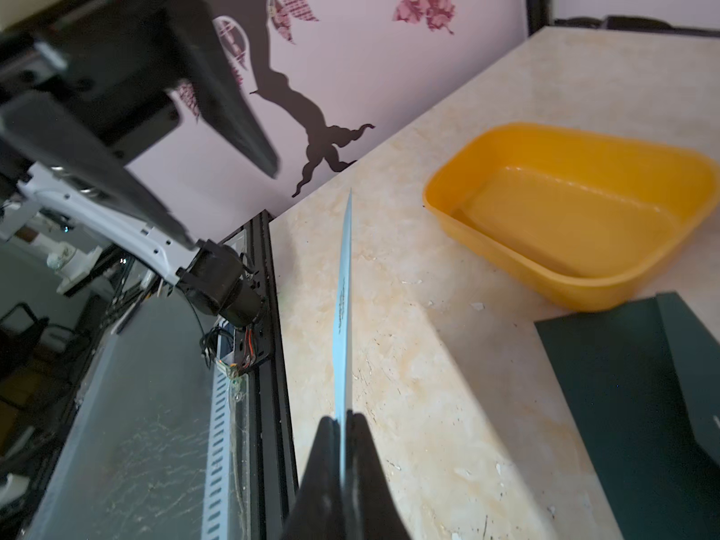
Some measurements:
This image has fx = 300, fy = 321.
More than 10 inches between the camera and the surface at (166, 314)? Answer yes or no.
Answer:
Yes
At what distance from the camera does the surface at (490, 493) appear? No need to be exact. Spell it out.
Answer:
Ten inches
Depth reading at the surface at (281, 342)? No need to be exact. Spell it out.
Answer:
Eighteen inches
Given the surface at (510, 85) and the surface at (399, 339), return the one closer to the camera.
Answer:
The surface at (399, 339)
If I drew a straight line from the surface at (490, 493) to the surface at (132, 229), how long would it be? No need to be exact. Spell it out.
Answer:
Eighteen inches
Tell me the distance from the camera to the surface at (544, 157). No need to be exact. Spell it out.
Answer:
Sixteen inches
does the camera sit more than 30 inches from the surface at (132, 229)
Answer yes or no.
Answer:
No
